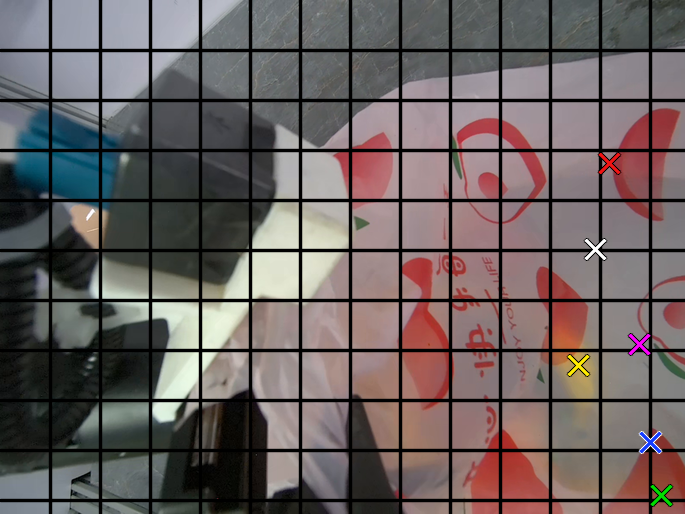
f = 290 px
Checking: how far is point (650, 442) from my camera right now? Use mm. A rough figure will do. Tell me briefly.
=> 177 mm, roughly.
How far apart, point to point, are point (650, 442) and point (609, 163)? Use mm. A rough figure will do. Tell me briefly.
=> My estimate is 166 mm.
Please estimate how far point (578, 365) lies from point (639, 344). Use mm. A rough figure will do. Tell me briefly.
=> Looks like 36 mm.
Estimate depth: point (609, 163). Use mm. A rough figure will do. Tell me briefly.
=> 201 mm from the camera.
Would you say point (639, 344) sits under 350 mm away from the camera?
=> Yes
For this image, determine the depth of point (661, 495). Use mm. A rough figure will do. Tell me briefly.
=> Estimated at 170 mm.
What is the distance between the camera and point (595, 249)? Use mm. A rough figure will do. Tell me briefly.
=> Close to 199 mm.
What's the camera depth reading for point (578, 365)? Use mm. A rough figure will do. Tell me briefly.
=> Somewhere near 194 mm.
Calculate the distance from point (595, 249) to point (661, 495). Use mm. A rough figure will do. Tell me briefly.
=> Close to 135 mm.
